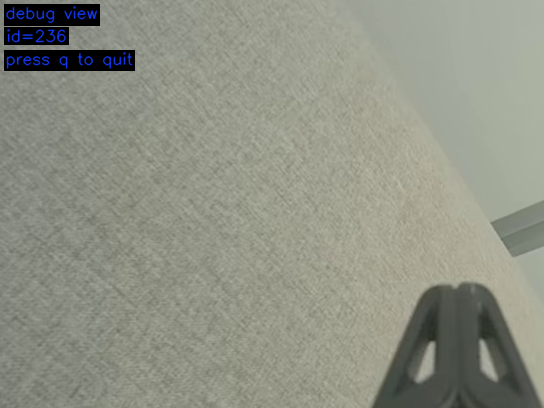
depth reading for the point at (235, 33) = 11.1 inches
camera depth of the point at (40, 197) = 7.3 inches
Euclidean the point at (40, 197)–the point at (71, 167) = 0.6 inches
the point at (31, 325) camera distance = 6.6 inches
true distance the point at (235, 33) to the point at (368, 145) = 3.6 inches
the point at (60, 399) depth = 6.5 inches
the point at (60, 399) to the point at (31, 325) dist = 0.8 inches
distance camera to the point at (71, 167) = 7.7 inches
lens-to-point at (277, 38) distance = 12.0 inches
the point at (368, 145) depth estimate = 13.0 inches
